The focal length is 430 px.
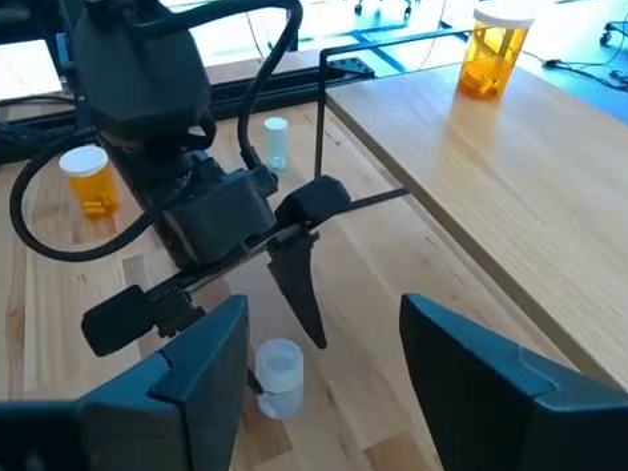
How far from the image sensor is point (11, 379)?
1.046 feet

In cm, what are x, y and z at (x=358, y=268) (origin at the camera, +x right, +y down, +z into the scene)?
(4.2, 3.2, 42.0)

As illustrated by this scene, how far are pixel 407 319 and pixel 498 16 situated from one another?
0.316 meters

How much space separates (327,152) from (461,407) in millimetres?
498

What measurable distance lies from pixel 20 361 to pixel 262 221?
0.822 feet

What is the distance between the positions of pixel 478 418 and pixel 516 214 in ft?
0.702

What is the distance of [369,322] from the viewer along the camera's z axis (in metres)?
0.375

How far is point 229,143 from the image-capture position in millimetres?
562

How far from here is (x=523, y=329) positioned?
37.8cm

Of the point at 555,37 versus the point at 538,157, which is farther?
the point at 555,37

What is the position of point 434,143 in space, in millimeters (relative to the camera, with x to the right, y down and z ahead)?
(85, -66, 313)

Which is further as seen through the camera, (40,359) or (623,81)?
(623,81)

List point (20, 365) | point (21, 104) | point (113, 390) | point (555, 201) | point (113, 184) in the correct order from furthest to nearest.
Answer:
1. point (21, 104)
2. point (113, 184)
3. point (20, 365)
4. point (555, 201)
5. point (113, 390)

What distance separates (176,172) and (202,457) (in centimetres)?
19.4

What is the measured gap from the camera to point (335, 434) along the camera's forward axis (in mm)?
306

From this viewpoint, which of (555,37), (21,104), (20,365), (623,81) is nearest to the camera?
(20,365)

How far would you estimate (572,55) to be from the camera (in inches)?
116.18

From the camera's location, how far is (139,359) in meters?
0.338

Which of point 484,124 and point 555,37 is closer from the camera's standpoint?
point 484,124

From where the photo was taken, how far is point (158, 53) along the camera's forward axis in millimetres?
200

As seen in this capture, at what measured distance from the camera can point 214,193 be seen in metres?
0.225

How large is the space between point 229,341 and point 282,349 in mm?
217

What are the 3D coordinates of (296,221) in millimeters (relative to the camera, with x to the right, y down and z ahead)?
(-13, -10, 303)
